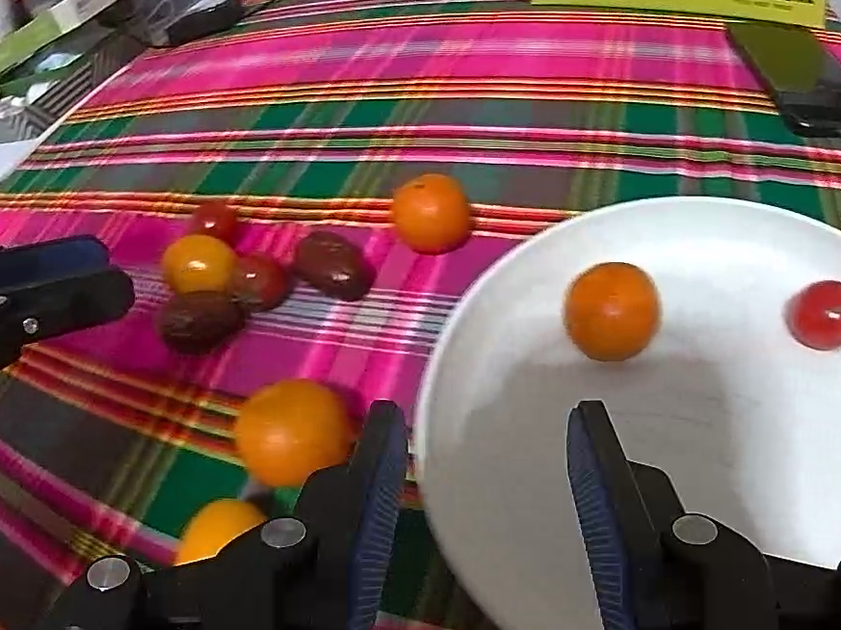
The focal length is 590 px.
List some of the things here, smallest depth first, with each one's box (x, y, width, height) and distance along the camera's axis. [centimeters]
orange fruit: [174, 499, 92, 66], 15.7 cm
orange fruit: [235, 379, 120, 108], 17.8 cm
orange fruit: [563, 262, 98, 99], 19.5 cm
brown date: [156, 292, 91, 62], 23.6 cm
brown date: [229, 254, 62, 59], 24.8 cm
brown date: [293, 230, 81, 71], 25.2 cm
orange fruit: [161, 233, 74, 61], 25.3 cm
orange fruit: [390, 173, 83, 81], 25.4 cm
red cherry tomato: [193, 201, 45, 44], 28.6 cm

